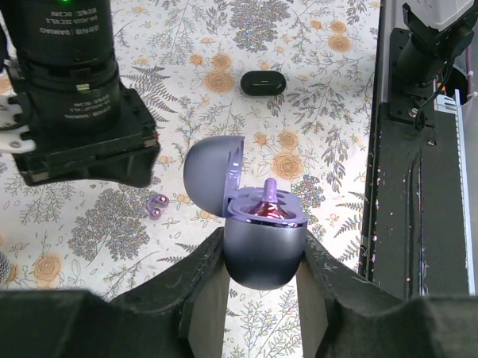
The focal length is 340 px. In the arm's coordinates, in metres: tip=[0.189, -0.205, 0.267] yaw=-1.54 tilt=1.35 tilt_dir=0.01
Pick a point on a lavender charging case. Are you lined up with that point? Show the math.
Lavender charging case: pixel (264, 245)
Where the gripper would land, going straight down: (262, 236)
Offset right in the picture ≈ -0.002 m
Offset up in the picture ≈ -0.019 m
Picture right, in the arm's axes = (cos(yaw), sin(yaw)) = (cos(-1.54), sin(-1.54)) = (0.031, -1.000)
Picture up, in the arm's axes = (-sin(yaw), cos(yaw)) = (1.000, 0.031)
Move = offset right × picture right + offset up × picture up = -0.002 × (0.031, -1.000) + (-0.019) × (1.000, 0.031) = (-0.019, 0.001) m
New position = tip + move = (0.189, -0.205) + (-0.019, 0.001) = (0.170, -0.204) m
Length of the move = √((-0.019)² + 0.001²) = 0.019 m
Lined up (within 0.02 m)? 0.019 < 0.02, so yes
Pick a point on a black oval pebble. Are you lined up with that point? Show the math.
Black oval pebble: pixel (262, 82)
Where the gripper would land, going straight down: (262, 236)
Offset right in the picture ≈ 0.013 m
Offset up in the picture ≈ 0.316 m
Picture right, in the arm's axes = (cos(yaw), sin(yaw)) = (cos(-1.54), sin(-1.54)) = (0.031, -1.000)
Picture up, in the arm's axes = (-sin(yaw), cos(yaw)) = (1.000, 0.031)
Move = offset right × picture right + offset up × picture up = 0.013 × (0.031, -1.000) + 0.316 × (1.000, 0.031) = (0.316, -0.003) m
New position = tip + move = (0.189, -0.205) + (0.316, -0.003) = (0.505, -0.208) m
Length of the move = √(0.316² + (-0.003)²) = 0.316 m
Lined up (within 0.02 m)? 0.316 ≥ 0.02, so no
